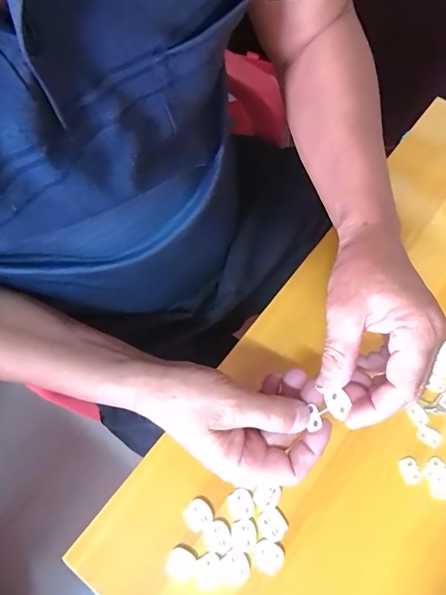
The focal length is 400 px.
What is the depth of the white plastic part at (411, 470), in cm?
33.8
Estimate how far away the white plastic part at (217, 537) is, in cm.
31.6
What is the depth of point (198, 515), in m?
0.321
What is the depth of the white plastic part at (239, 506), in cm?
32.5
